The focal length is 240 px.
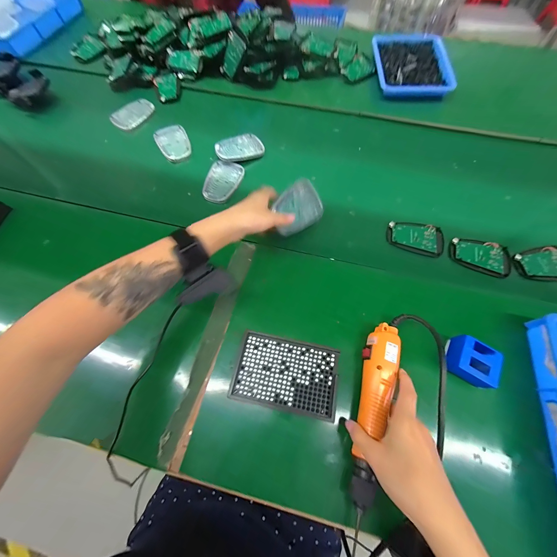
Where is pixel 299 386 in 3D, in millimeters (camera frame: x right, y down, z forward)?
(28, 144, 316)

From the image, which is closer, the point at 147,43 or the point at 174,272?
the point at 174,272

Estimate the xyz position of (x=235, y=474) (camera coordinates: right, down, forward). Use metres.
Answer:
(-0.107, 0.483, 0.586)

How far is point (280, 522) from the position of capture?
358 mm

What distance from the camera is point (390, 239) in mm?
436

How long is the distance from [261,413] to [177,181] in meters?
0.688

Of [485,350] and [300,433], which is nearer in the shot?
[485,350]

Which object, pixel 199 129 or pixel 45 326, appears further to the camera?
pixel 199 129

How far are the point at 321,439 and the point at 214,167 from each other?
2.282ft

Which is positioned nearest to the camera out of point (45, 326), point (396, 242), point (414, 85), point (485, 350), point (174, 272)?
point (45, 326)

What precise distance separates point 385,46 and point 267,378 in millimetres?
869

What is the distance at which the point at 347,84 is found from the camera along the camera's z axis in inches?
23.84

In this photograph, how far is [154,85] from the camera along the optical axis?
0.623m

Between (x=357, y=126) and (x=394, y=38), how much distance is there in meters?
0.307

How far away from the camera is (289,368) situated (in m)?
0.326

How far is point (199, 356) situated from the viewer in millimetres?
342

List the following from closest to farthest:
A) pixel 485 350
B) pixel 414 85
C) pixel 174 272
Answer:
pixel 174 272
pixel 485 350
pixel 414 85

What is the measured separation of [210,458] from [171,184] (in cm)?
72.9

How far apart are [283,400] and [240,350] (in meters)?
0.087

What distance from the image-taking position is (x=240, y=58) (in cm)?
58.1

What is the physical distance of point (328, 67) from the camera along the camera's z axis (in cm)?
61.5

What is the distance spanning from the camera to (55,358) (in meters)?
0.209

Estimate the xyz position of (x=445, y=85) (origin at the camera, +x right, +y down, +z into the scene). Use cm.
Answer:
(39.4, -45.7, 56.2)
